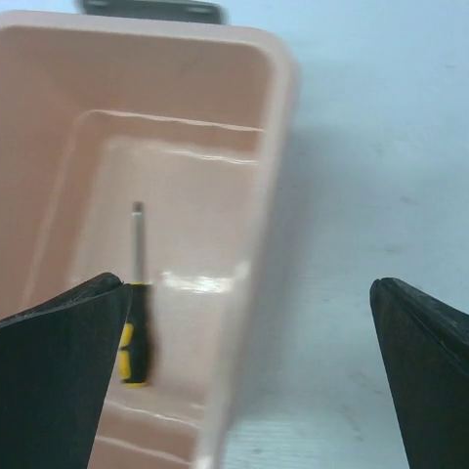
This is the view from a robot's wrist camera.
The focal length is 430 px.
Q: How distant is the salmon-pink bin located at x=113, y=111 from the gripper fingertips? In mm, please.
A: 264 millimeters
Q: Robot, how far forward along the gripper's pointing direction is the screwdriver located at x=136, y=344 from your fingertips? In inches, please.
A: 2.8 inches
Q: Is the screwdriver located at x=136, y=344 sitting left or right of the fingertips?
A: left
